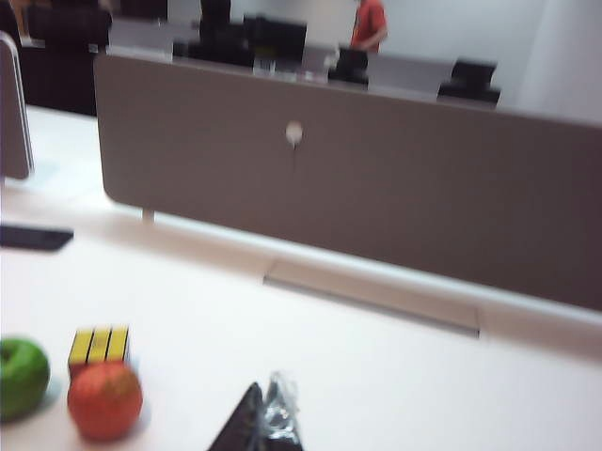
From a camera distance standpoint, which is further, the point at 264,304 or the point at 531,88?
the point at 531,88

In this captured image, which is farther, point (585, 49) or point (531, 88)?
point (531, 88)

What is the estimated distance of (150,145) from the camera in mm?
854

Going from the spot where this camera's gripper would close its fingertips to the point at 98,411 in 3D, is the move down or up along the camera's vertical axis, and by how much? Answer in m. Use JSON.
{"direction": "down", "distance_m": 0.145}

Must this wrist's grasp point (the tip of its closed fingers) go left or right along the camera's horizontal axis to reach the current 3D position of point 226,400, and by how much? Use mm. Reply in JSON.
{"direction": "left", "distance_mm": 86}

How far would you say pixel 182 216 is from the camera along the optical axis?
90.5cm

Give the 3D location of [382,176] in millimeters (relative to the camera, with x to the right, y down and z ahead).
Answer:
(133, -84, 748)

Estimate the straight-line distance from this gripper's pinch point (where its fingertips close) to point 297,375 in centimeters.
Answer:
49.1

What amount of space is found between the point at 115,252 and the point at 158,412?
376 millimetres

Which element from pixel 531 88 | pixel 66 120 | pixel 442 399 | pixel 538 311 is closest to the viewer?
pixel 442 399

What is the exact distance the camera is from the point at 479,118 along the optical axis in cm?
66.7

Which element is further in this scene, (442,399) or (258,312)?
(258,312)

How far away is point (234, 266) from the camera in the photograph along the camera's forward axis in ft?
2.556

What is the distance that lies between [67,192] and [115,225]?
0.209 m

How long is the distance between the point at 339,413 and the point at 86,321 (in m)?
0.371

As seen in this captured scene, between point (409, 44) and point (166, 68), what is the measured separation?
2.957 m

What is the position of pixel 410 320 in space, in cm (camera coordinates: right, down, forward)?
(16.9, 15.7, 69.3)

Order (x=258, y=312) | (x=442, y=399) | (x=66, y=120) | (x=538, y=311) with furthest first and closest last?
(x=66, y=120)
(x=538, y=311)
(x=258, y=312)
(x=442, y=399)

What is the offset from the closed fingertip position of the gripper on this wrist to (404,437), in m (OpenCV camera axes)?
(0.122, 0.208, 0.398)

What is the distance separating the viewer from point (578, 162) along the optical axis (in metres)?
0.654

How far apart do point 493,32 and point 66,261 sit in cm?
335.3

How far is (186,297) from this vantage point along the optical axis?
680mm

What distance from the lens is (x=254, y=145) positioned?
79.2 centimetres

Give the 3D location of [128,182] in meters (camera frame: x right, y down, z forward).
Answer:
(-0.376, -0.088, 0.907)

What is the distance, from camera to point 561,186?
675 millimetres

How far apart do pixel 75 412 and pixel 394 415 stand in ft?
1.147

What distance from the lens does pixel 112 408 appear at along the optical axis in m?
0.423
